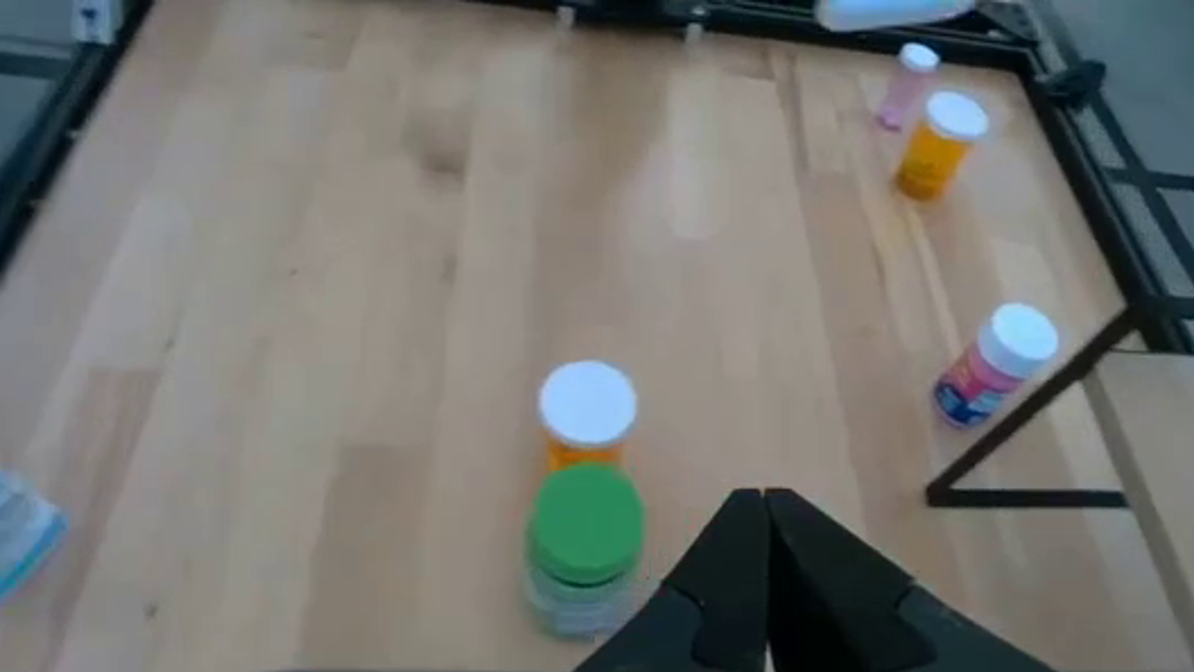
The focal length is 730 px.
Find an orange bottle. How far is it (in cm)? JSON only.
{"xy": [937, 143], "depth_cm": 52.0}
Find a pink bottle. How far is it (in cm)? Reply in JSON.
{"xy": [991, 369], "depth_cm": 40.9}
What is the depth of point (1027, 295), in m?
0.52
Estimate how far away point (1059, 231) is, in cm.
56.9
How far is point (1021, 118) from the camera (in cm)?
64.4
